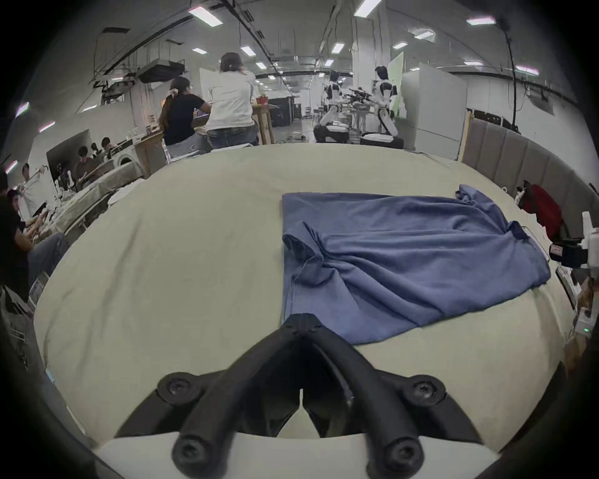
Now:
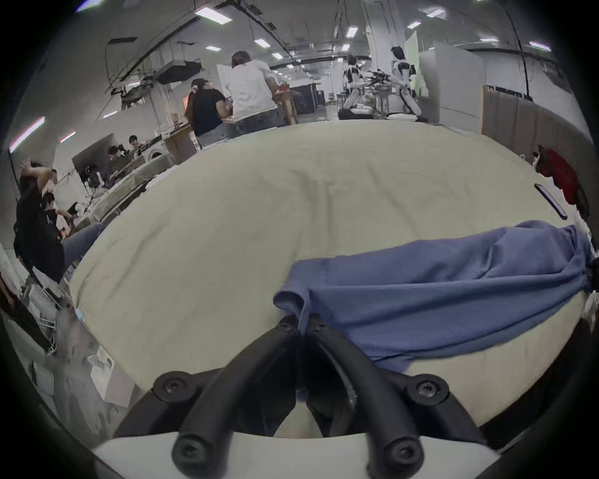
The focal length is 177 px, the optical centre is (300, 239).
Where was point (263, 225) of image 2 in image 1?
[231, 335]
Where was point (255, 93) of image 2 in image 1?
[236, 103]
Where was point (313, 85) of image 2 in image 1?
[291, 98]
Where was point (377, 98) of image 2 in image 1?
[353, 115]
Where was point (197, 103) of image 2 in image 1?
[173, 108]
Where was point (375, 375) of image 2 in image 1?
on the gripper
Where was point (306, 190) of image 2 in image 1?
[282, 275]
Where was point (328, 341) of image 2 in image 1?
on the gripper
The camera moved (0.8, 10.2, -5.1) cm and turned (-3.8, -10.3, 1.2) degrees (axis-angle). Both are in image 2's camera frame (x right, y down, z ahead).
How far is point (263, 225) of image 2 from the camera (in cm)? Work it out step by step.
Match in image 1: (231, 335)
Lens distortion: too large to triangulate
Depth ≈ 21.7 cm
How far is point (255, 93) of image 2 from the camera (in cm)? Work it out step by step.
Match in image 1: (236, 103)
Lens distortion: too large to triangulate
Depth ≈ 101.2 cm
